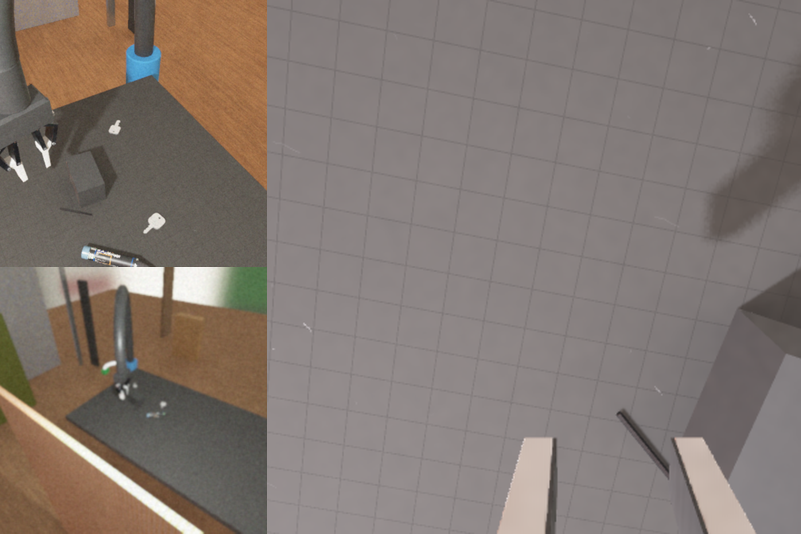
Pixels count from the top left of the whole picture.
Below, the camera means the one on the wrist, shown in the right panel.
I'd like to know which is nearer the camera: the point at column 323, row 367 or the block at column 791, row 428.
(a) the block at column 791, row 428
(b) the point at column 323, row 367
(a)
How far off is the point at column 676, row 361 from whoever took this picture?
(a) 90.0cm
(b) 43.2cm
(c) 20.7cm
(c)
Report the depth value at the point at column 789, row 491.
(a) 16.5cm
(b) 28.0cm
(a)
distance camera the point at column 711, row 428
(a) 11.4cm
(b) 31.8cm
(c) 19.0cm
(c)
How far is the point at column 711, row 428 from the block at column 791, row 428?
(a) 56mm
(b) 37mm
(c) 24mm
(b)
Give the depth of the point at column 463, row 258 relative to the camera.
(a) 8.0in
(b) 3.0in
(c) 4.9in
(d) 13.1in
(a)
